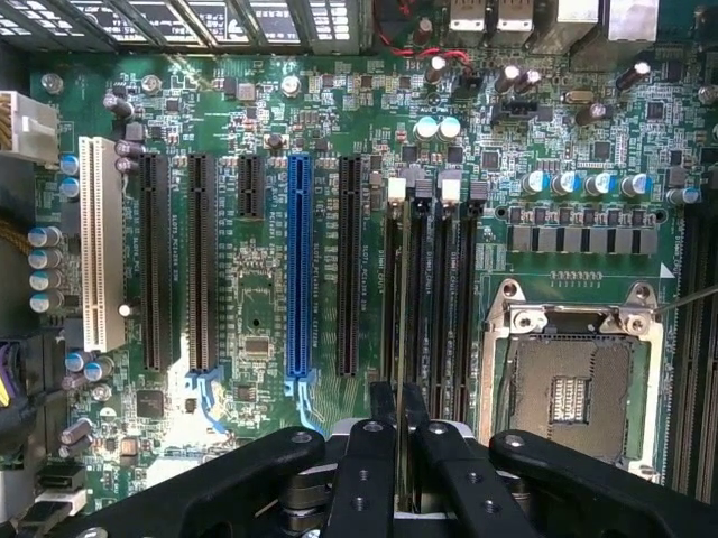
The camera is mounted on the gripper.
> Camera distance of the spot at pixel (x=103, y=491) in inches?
7.7 inches.
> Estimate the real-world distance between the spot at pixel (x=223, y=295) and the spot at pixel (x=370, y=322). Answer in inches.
2.5 inches.
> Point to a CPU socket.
(x=572, y=392)
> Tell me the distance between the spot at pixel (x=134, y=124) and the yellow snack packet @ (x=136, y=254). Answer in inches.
No yellow snack packet in view.
